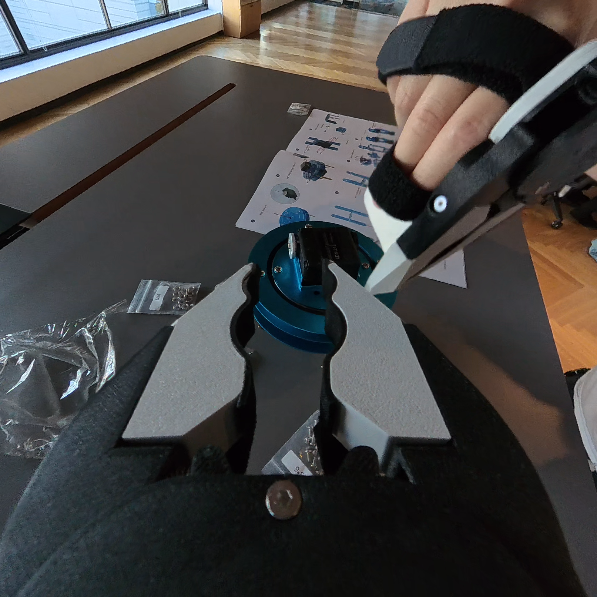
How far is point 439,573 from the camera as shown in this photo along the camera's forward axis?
0.143 feet

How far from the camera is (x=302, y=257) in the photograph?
0.211 metres

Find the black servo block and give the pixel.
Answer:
[326,252]

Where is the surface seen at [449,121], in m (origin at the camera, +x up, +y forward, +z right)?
(0.076, 0.126, 0.064)

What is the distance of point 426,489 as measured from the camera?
0.056 m

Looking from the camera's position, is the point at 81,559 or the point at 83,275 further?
the point at 83,275

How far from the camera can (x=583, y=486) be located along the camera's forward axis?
233mm

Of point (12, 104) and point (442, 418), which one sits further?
point (12, 104)

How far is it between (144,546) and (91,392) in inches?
9.25

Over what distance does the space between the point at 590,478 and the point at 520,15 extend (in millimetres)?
309

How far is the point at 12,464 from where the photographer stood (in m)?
0.200

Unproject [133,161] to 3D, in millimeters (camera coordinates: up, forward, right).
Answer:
(206, 436, -248)

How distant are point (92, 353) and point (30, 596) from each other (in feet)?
0.826

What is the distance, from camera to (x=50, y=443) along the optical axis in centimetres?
20.5

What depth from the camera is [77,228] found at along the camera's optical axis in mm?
340

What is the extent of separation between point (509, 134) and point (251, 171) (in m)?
0.400

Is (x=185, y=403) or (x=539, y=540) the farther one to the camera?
(x=185, y=403)

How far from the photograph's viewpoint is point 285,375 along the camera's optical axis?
0.853 ft
